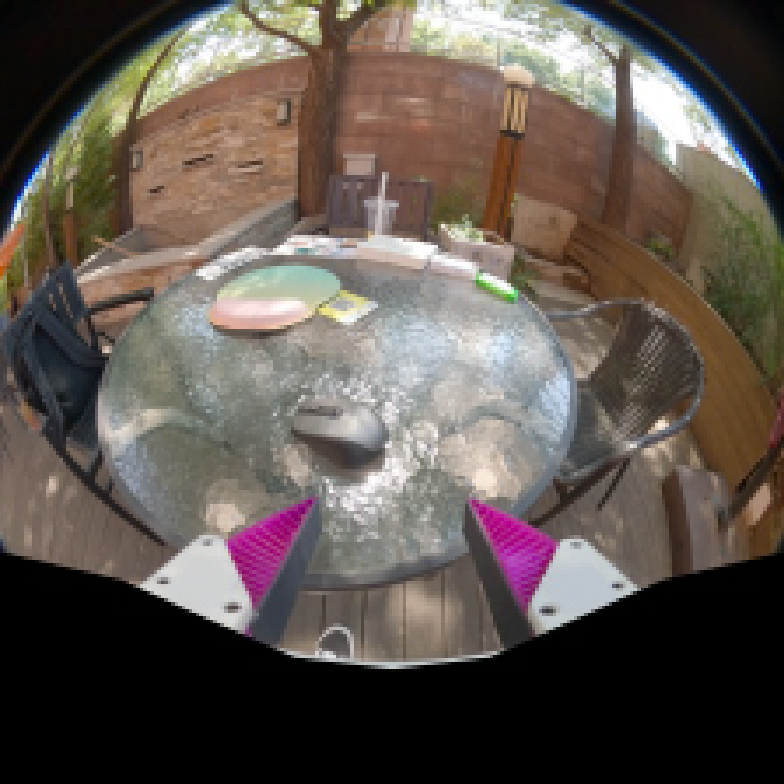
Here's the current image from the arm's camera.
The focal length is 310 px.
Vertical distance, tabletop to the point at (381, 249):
0.026 m.
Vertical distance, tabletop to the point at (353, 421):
0.035 m.
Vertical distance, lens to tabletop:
0.242 m.
